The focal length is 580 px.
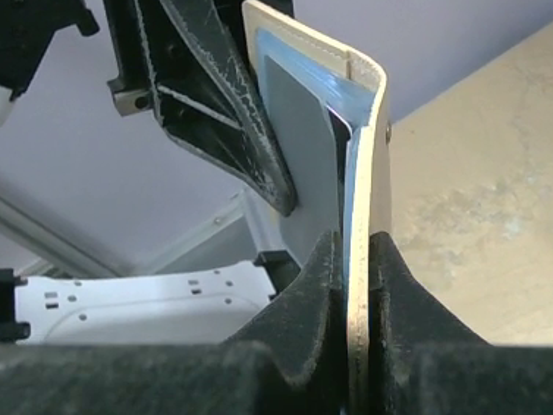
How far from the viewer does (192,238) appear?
839 mm

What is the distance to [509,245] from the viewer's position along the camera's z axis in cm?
57.9

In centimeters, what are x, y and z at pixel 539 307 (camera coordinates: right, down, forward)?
(25.2, 9.7, 52.8)

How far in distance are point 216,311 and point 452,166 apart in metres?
0.350

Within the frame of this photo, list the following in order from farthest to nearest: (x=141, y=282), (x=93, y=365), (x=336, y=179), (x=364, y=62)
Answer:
1. (x=141, y=282)
2. (x=336, y=179)
3. (x=364, y=62)
4. (x=93, y=365)

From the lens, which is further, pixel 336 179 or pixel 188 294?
pixel 188 294

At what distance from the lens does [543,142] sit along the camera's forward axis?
0.621 metres

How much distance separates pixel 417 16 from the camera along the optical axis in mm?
690

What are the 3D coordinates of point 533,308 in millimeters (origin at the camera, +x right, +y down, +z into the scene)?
(247, 98, 530)

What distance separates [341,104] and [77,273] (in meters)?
0.709

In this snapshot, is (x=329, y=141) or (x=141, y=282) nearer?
(x=329, y=141)

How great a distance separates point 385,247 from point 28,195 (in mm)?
684

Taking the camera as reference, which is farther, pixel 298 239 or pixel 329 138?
pixel 298 239

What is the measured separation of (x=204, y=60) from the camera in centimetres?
20.7

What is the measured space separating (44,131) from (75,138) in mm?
33

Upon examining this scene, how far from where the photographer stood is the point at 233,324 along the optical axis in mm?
491

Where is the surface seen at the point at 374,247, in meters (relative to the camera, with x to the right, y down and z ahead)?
(0.022, 0.009, 0.129)

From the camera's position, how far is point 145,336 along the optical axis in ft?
1.521

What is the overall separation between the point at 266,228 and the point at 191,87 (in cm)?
54.2

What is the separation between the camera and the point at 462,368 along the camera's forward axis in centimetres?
3.3

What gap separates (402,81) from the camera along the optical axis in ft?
2.450

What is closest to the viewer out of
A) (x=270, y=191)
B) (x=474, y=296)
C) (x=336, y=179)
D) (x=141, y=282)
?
(x=336, y=179)

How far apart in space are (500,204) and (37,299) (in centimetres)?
45.4
